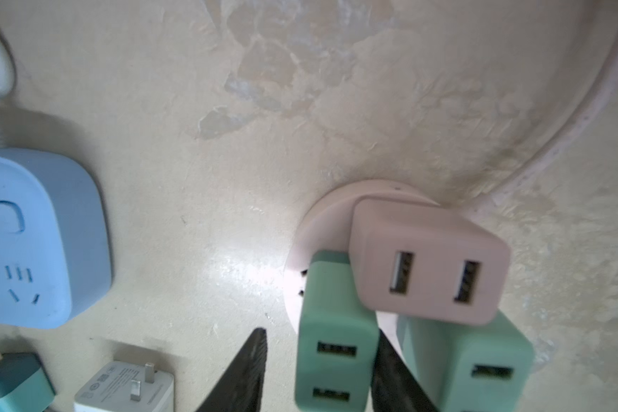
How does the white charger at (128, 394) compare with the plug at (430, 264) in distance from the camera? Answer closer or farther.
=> farther
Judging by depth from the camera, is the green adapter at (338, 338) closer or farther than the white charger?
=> closer
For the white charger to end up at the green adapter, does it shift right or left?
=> right
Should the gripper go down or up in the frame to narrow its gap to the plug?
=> up
